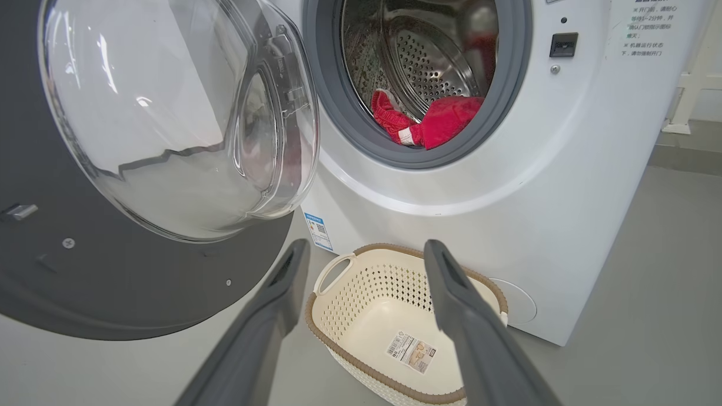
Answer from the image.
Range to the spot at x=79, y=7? about 18.1 cm
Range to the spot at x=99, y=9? about 18.9 cm
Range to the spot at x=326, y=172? about 58.8 cm
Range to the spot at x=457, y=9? about 64.5 cm
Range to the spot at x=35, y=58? about 16.3 cm
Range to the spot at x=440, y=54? about 71.3 cm
